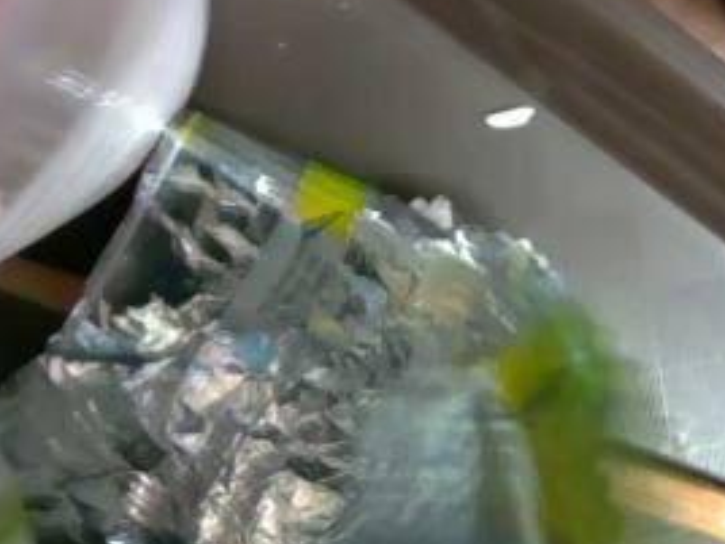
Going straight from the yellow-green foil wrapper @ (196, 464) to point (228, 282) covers 2.2 centimeters.
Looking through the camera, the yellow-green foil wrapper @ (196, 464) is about 10.2 centimeters away.
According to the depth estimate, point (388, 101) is 11.9 centimeters from the camera.
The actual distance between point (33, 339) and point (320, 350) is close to 4.3 centimeters.
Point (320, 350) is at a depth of 10.4 centimeters.
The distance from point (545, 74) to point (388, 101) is 2.1 centimeters.
